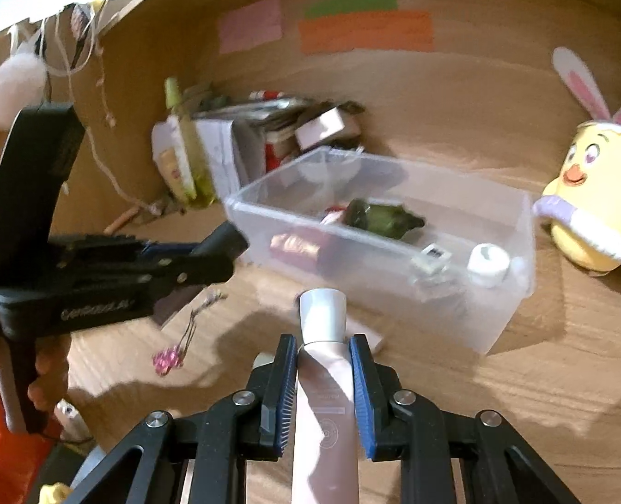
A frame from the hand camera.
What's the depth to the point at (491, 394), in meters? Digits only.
0.148
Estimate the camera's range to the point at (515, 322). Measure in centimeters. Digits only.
19.1
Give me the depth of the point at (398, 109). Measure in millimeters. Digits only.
368
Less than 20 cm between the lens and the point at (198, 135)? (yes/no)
no
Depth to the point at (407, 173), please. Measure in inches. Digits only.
11.7
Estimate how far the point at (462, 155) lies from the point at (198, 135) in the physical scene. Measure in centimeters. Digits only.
39.1
